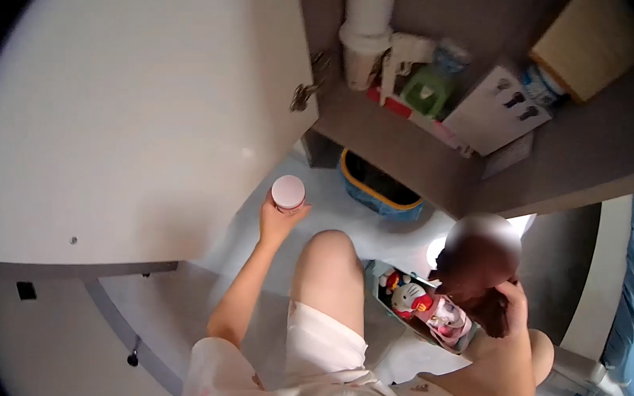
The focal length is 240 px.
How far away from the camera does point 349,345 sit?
0.401m

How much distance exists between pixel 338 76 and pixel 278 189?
0.256 metres

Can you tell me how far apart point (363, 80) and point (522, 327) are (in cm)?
47.3

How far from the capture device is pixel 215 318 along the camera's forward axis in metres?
0.331

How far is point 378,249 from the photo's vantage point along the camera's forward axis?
0.712 m

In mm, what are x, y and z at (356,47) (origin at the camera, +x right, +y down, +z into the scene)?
(56, -233, 318)

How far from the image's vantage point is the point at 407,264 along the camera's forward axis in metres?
0.704

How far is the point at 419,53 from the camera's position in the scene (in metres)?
0.306

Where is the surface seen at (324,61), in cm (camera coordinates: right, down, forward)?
(0.9, -21.9, 34.3)

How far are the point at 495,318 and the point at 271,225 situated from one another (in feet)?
1.292

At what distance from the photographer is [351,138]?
443mm

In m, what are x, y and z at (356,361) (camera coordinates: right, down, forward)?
(0.076, 0.331, 0.407)

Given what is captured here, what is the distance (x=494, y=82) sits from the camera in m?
0.242

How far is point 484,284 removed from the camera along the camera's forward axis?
9.29 inches

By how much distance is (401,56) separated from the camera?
32.2 cm
